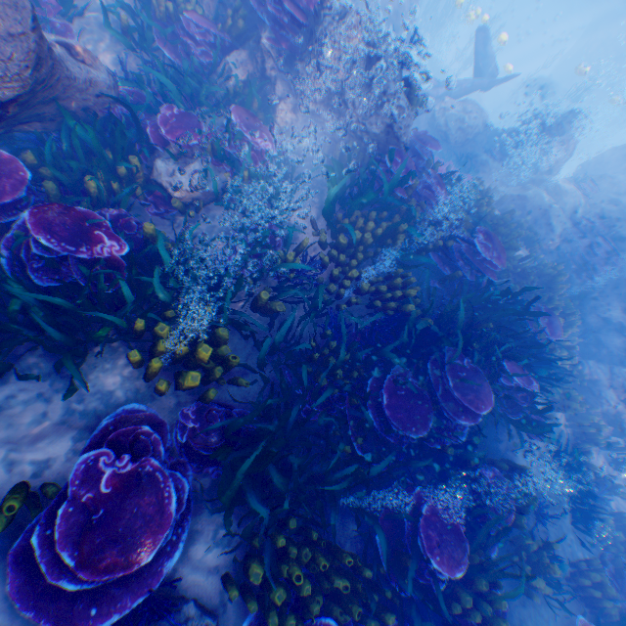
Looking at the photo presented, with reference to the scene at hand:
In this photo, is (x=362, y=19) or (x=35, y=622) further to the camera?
(x=362, y=19)

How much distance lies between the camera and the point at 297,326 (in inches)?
216

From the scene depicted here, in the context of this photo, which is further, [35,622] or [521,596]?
[521,596]

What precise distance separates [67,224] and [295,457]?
404cm

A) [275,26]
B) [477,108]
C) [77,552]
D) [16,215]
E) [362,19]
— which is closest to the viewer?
[77,552]

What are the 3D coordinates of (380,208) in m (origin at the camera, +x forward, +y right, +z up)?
(6.02, 1.31, 2.00)

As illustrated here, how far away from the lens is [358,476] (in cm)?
446

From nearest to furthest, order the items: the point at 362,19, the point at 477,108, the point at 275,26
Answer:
the point at 362,19 → the point at 275,26 → the point at 477,108

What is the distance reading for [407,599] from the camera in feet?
14.3

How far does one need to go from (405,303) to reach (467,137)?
12.4m

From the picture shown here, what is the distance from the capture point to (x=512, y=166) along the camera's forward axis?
48.5 feet

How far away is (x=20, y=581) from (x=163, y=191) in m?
5.16

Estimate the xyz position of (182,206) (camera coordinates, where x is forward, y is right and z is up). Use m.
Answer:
(5.41, -2.26, 1.83)

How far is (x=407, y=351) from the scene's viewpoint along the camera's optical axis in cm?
532

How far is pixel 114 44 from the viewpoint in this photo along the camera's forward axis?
20.9ft

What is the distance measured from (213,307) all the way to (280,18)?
5.70m

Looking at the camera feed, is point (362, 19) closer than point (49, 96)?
No

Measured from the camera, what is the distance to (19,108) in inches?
149

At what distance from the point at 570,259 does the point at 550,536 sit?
936 centimetres

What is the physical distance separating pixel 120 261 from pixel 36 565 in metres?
3.12

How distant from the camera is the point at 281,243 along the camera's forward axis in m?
5.67

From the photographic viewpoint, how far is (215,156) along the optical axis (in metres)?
5.73

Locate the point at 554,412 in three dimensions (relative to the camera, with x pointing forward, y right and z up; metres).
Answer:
(9.12, 7.03, -2.89)
